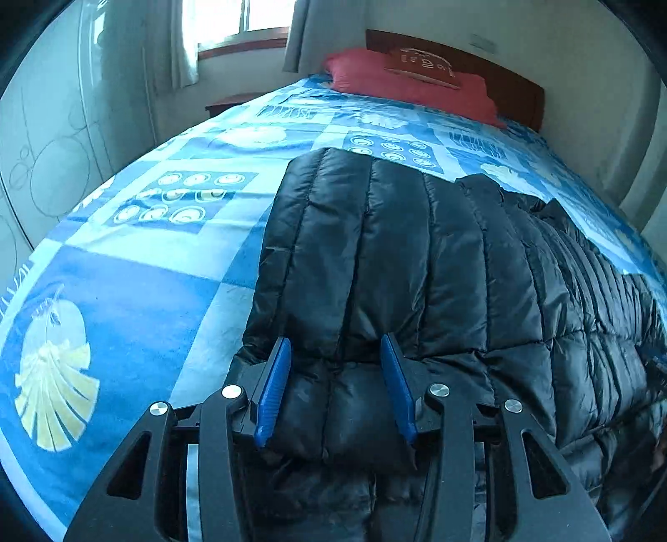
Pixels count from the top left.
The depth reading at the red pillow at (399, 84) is 32 in.
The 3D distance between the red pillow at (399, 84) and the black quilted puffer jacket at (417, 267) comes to 42 in.
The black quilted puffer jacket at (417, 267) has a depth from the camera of 5 in.
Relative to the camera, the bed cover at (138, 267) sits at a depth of 6 in.
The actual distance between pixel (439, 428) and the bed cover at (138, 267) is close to 9 in.
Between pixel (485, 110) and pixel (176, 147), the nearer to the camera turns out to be pixel (176, 147).
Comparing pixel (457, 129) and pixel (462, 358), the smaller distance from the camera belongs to pixel (462, 358).
